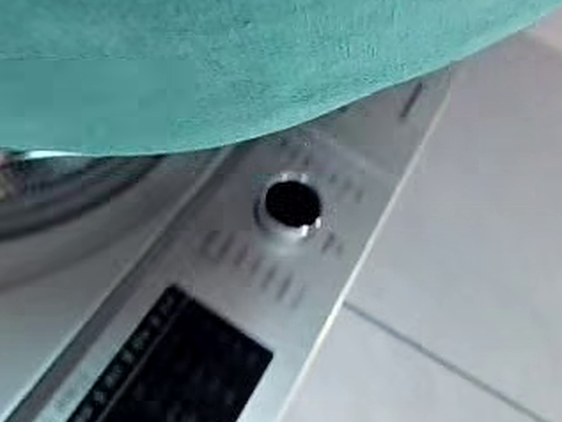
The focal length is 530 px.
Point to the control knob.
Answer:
(286, 203)

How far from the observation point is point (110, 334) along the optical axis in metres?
0.34

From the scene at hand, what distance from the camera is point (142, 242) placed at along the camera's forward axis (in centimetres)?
37.0

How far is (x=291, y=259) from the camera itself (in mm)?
388

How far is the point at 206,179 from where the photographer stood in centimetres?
39.9

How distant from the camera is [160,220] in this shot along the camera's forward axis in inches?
14.94

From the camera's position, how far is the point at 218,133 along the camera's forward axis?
106 mm

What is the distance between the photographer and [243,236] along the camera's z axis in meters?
0.38
